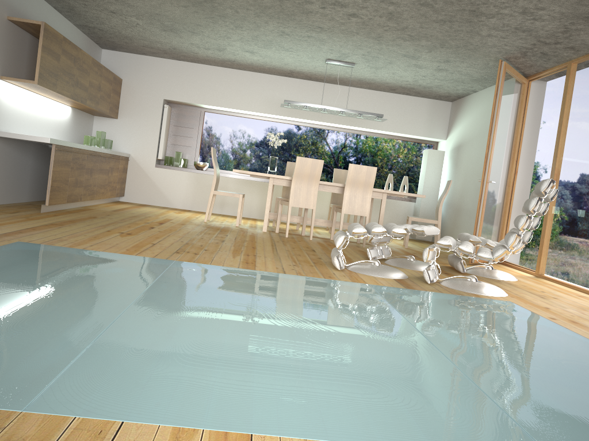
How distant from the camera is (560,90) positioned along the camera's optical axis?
18.2 m

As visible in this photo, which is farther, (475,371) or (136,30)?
(136,30)

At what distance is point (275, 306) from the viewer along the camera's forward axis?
2.74 meters

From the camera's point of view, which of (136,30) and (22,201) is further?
(136,30)

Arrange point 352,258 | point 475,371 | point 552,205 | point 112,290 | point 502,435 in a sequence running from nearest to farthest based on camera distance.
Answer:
point 502,435 → point 475,371 → point 112,290 → point 352,258 → point 552,205

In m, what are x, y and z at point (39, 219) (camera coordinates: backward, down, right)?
(-4.94, 0.13, -2.47)

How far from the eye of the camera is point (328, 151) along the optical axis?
9148mm

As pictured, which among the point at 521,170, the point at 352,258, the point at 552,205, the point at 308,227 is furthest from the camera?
the point at 308,227

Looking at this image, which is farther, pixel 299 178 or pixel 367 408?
pixel 299 178

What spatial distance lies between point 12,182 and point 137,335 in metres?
4.82

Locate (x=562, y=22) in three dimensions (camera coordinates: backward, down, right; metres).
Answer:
(-4.61, -1.66, 2.43)

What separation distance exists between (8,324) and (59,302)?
0.37 meters

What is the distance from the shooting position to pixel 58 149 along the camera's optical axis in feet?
17.9

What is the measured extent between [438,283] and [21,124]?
496cm

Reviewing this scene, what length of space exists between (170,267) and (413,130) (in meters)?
6.36

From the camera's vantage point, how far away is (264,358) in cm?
192

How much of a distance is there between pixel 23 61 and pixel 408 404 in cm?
584

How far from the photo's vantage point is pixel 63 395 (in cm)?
140

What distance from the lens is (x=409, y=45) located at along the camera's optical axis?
19.4 ft

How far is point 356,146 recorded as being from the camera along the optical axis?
9.18m

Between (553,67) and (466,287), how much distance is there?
343 centimetres

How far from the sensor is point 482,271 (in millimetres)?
5200

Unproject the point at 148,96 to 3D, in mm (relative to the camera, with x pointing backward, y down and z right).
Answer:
(-8458, -1812, -2428)
